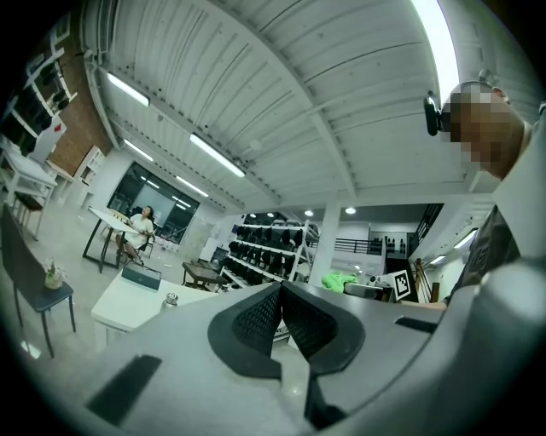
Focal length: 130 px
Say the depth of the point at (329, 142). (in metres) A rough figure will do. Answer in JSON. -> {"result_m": 1.4}
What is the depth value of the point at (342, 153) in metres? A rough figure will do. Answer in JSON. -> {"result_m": 1.6}
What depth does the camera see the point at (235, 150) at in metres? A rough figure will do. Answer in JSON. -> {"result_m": 2.3}
